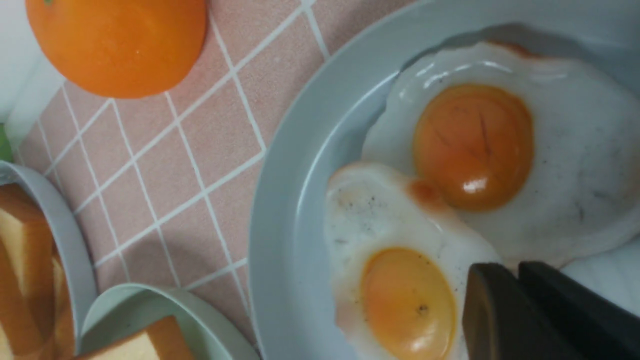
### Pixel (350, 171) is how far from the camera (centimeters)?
approximately 16 cm

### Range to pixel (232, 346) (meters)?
approximately 0.21 m

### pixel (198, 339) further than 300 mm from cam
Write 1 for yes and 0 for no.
0

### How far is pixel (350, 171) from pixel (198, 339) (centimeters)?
approximately 15 cm

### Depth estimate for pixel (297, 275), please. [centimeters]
approximately 20 cm

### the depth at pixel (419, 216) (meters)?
approximately 0.14 m

